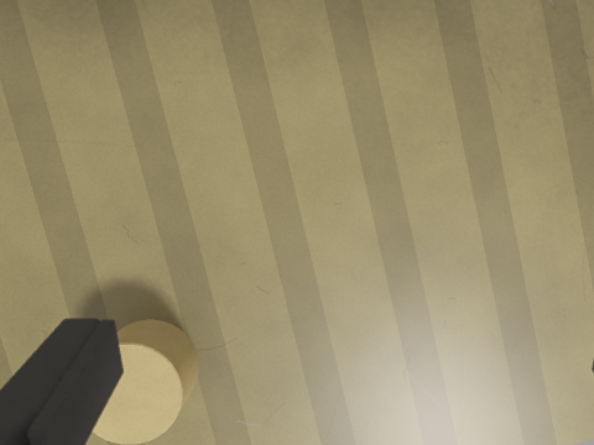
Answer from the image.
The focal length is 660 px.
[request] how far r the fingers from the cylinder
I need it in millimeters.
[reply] 129
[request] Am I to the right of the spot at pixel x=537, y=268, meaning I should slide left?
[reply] no
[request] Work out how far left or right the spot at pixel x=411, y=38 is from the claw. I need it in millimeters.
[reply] 19 right
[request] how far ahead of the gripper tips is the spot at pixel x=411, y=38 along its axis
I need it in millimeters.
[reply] 149
